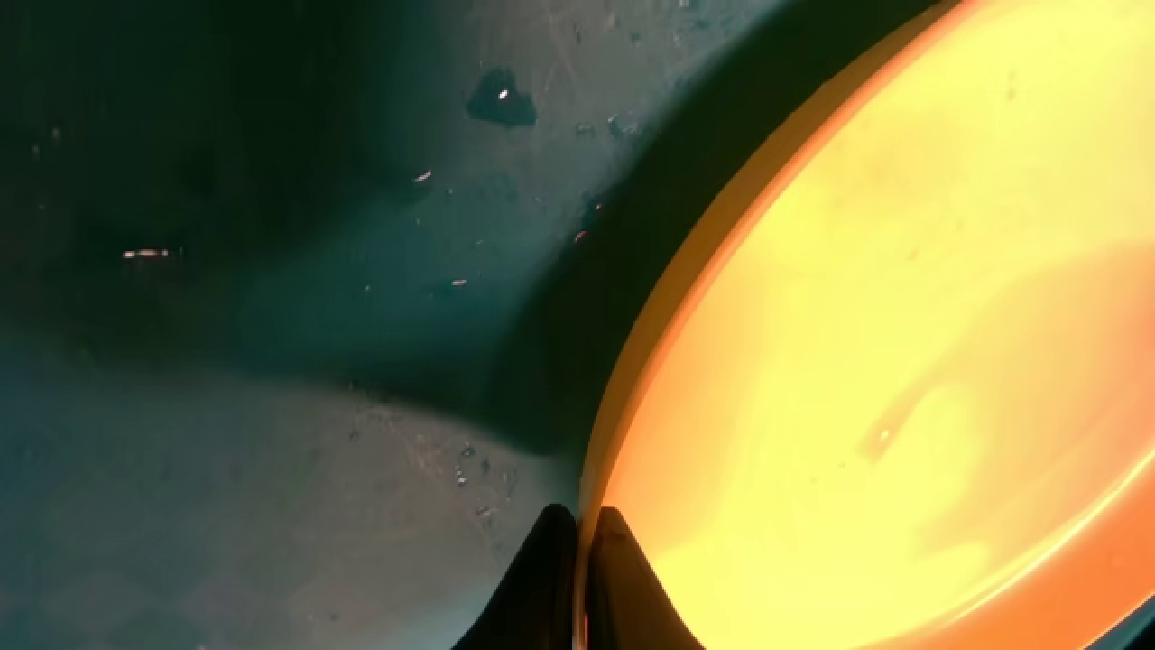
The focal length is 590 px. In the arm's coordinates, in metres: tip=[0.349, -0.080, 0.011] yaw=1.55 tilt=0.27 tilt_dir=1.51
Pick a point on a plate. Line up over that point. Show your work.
Plate: pixel (885, 363)
Where the gripper would land: (551, 468)
Offset right in the picture ≈ 0.066 m
Offset up in the picture ≈ 0.016 m
Picture right, in the arm's axes = (cos(yaw), sin(yaw)) = (cos(1.55), sin(1.55)) = (0.021, 1.000)
Picture up, in the arm's axes = (-sin(yaw), cos(yaw)) = (-1.000, 0.021)
Move = offset right · picture right + offset up · picture up = 0.066 · (0.021, 1.000) + 0.016 · (-1.000, 0.021) = (-0.015, 0.066) m
New position = tip + move = (0.349, -0.080) + (-0.015, 0.066) = (0.334, -0.014) m
Distance to move = √((-0.015)² + 0.066²) = 0.068 m
Lined up to begin with (within 0.02 m)? 0.068 ≥ 0.02, so no
